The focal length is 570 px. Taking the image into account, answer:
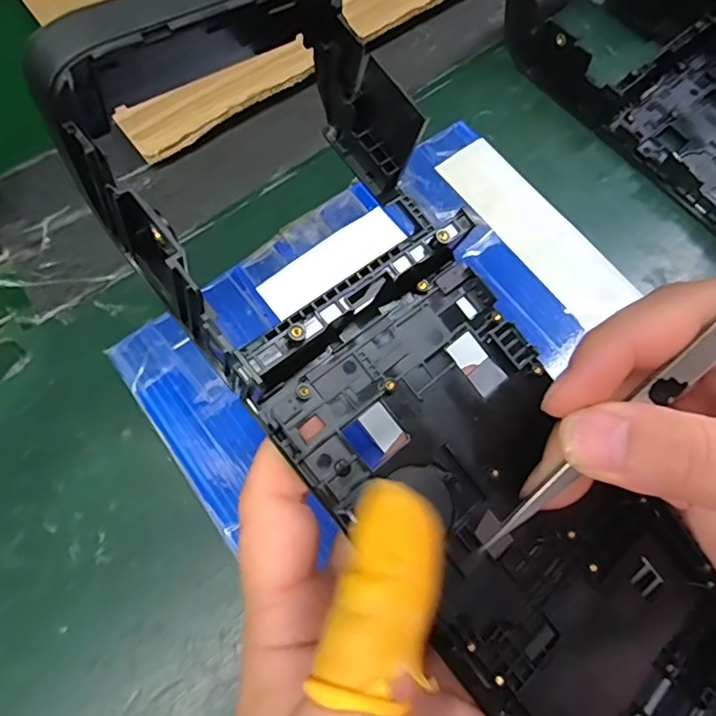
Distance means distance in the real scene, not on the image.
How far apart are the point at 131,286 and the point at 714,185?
0.877 feet

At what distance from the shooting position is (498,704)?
0.14 metres

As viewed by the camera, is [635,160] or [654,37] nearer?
[635,160]

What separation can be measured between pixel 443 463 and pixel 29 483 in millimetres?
164

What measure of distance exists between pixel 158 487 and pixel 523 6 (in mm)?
264

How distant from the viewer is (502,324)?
165 millimetres

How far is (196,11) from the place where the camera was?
0.12 m

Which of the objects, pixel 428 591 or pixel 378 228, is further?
pixel 378 228

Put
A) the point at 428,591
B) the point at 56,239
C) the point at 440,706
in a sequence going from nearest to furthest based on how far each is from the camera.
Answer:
the point at 428,591, the point at 440,706, the point at 56,239

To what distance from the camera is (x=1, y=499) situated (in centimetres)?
22.7

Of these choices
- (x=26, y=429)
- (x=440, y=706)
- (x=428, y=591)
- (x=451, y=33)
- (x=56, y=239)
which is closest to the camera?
(x=428, y=591)

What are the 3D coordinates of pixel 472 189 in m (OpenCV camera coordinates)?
(0.053, -0.076, 0.249)

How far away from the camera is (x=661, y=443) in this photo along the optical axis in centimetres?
12.0

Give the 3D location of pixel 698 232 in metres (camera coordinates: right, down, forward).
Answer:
(0.162, -0.059, 0.250)

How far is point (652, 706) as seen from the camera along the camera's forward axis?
5.92 inches

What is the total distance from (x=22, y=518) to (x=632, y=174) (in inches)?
11.62

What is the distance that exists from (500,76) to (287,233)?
0.14m

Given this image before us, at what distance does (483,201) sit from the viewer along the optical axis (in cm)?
24.7

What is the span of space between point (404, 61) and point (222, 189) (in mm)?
117

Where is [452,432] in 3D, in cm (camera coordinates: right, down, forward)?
(2.7, 2.0, 15.4)

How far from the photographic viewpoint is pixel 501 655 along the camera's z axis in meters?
0.14

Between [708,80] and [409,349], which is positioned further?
[708,80]

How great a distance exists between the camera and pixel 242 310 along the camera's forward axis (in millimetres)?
237
